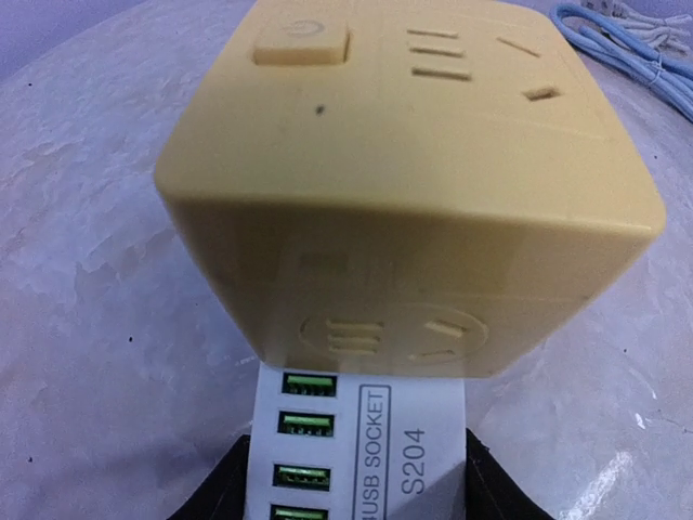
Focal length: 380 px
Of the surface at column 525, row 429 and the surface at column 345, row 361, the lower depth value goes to the surface at column 345, row 361.
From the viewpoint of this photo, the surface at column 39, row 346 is 118 millimetres away.
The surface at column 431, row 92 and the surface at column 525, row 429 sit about 107 millimetres from each other.
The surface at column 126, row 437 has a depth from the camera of 104 millimetres.
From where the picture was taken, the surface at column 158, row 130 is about 178 millimetres away.
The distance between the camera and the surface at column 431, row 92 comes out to 45 millimetres.
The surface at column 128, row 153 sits 171 millimetres from the camera.
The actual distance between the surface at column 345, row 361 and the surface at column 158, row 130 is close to 167 millimetres.
